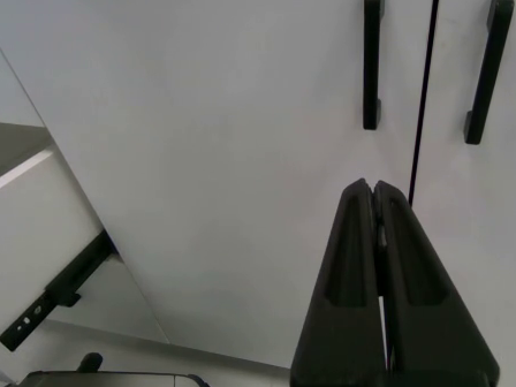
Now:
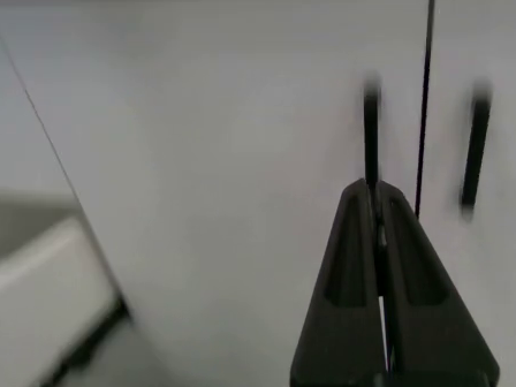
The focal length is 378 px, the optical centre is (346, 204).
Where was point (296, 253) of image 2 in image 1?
[285, 186]
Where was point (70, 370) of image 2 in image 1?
[59, 305]
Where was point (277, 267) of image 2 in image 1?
[265, 201]
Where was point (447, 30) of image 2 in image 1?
out of view
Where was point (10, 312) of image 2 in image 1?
out of view
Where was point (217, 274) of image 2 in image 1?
[201, 208]
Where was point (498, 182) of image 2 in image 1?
[510, 107]
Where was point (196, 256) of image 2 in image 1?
[178, 189]
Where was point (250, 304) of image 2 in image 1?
[238, 240]
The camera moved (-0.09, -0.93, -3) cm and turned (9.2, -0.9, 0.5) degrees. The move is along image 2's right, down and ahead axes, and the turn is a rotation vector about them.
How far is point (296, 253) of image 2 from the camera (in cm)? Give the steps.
Match in image 1: (285, 186)
Lens distortion: small
With the camera's turn undone = (285, 186) rotated by (-9.2, 0.9, -0.5) degrees = (291, 247)
Parallax in y = 247 - 253 = -6 px, too small to triangulate
Depth by eye ~ 38.9 cm
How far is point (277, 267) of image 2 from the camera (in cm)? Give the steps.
Match in image 1: (265, 201)
Lens distortion: small
With the camera's turn undone = (265, 201) rotated by (-9.2, 0.9, -0.5) degrees = (271, 263)
Parallax in x = 271 - 277 = -6 px, too small to triangulate
Depth by eye ~ 40.5 cm
